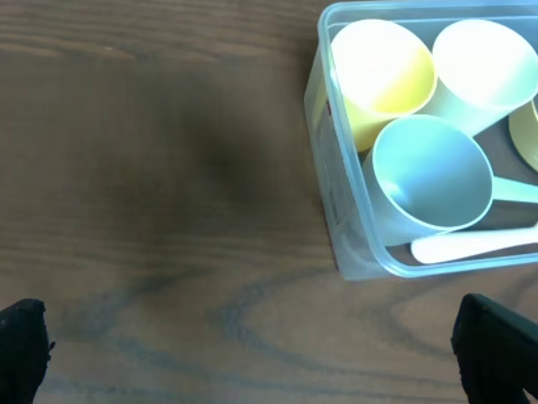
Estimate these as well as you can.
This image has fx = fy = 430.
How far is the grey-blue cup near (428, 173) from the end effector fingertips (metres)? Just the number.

0.255

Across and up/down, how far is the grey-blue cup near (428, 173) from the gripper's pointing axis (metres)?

right: 0.135, then down: 0.067

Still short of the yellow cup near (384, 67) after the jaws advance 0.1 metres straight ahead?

Yep.

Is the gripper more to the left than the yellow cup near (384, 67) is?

Yep.

